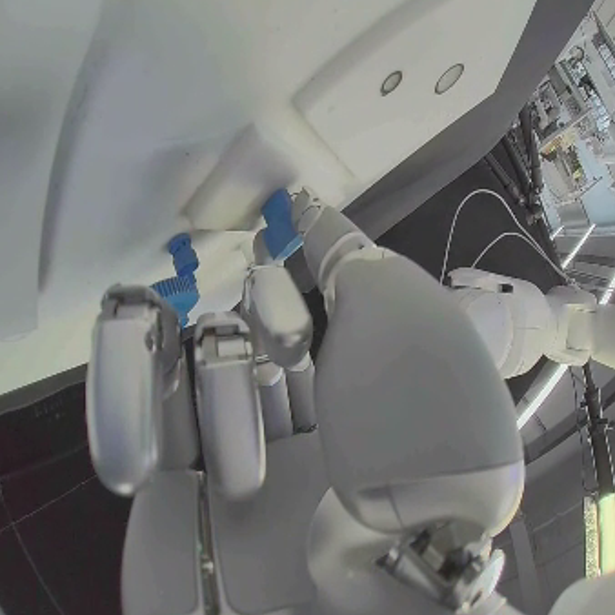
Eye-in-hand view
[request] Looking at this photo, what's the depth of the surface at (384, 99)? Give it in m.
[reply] Around 0.100 m.
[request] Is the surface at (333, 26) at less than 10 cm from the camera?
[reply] Yes
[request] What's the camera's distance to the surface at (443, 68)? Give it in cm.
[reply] About 9.2 cm.
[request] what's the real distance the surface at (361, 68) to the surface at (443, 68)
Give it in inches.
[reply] Estimated: 2.3 in.
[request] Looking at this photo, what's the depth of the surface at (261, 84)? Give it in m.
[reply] I'd say 0.071 m.
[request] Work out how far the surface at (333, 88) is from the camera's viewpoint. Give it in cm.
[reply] Around 8.1 cm.
